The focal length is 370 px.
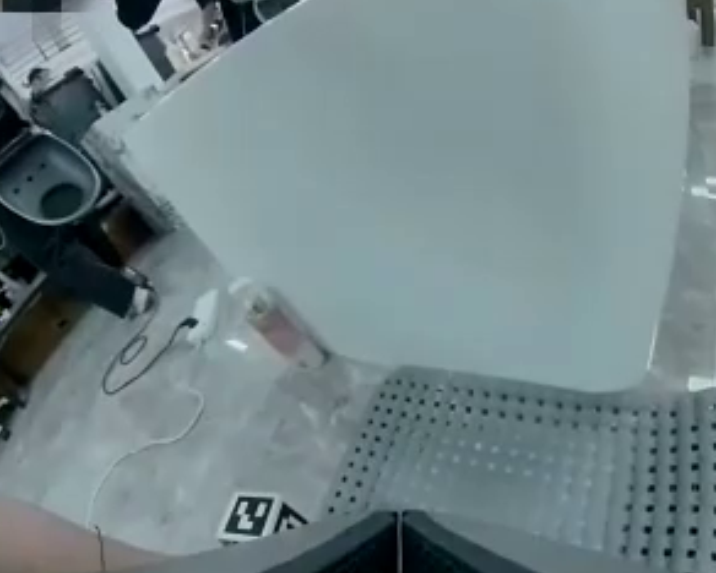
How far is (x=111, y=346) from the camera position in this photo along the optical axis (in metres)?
1.486

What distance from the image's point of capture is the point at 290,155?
408mm

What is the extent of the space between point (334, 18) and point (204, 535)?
2.640ft

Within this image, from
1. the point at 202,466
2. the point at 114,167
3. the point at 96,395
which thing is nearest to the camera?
the point at 202,466

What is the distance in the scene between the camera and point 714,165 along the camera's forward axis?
64.7cm

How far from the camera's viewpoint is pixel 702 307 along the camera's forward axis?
0.449 m

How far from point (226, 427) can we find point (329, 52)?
0.753 metres

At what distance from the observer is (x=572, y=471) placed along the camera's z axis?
1.283ft

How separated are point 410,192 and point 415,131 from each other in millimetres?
67

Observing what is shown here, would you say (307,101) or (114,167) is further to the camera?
(114,167)

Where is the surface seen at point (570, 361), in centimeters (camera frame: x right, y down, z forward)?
(26.9, 9.2, 41.5)

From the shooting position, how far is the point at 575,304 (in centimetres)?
35.3

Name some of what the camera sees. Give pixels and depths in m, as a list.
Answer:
- mat (548, 459): 0.418 m

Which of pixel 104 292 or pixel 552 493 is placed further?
pixel 104 292

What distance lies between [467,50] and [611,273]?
0.235 meters

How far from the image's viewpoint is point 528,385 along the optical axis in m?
0.501

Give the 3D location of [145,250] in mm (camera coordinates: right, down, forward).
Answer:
(-1385, -250, 2305)

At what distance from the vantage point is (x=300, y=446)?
0.644 metres
